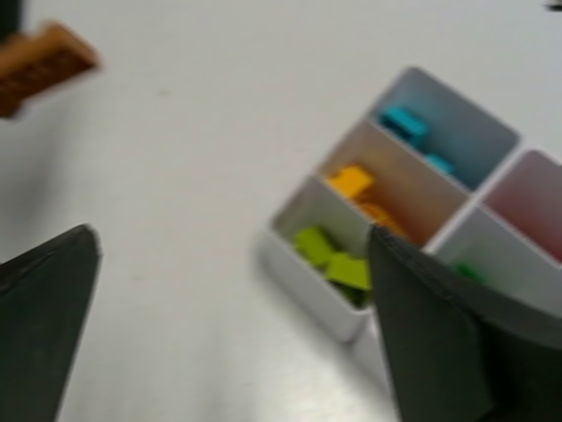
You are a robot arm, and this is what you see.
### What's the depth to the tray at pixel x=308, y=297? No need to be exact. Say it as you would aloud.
Thirty-nine centimetres

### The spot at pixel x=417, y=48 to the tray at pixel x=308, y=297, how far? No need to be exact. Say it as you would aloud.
Thirty-three centimetres

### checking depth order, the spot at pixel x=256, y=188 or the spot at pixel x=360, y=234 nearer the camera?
The spot at pixel x=360, y=234

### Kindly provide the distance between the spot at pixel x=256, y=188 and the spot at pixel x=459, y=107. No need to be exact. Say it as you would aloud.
Nineteen centimetres

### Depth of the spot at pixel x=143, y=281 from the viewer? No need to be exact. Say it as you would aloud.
Forty-one centimetres

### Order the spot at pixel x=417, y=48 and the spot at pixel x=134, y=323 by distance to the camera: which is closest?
The spot at pixel x=134, y=323

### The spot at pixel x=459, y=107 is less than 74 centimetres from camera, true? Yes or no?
Yes

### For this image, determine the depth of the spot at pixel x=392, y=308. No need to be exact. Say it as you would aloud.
Thirteen centimetres

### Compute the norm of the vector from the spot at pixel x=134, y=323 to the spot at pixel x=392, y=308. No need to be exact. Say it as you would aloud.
Thirty centimetres

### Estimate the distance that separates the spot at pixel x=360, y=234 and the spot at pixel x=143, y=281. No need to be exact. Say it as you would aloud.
Eighteen centimetres

